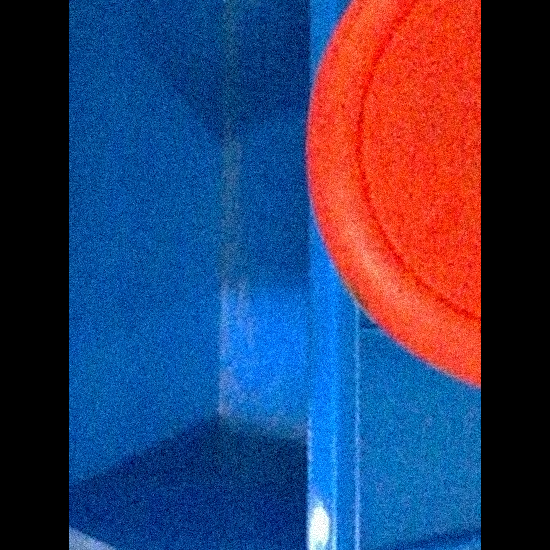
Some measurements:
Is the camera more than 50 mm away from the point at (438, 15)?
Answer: yes
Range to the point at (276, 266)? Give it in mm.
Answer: 655 mm
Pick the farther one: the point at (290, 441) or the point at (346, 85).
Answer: the point at (290, 441)
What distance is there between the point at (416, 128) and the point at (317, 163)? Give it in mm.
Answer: 8 mm
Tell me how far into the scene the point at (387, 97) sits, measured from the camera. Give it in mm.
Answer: 66 mm
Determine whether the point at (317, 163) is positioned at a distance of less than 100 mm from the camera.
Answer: yes
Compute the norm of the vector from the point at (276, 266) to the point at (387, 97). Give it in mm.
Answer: 588 mm
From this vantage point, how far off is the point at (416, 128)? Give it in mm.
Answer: 66 mm
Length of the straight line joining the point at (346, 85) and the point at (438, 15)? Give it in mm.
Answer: 9 mm
